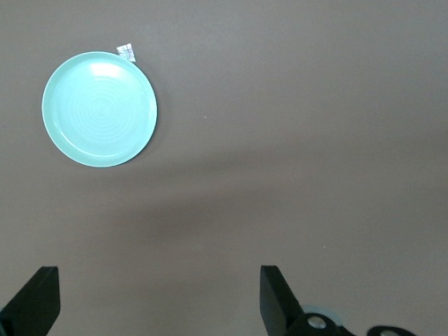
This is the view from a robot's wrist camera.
tell me up or down in the wrist image to point at the small white tag located at (128,51)
Up in the wrist-cam view.

What direction, left or right, puts the gripper in line with the small white tag located at (128,51)?
That's left.

Does the TCP fall short of the small white tag located at (128,51) after 70 cm along its heading? (yes/no)
no

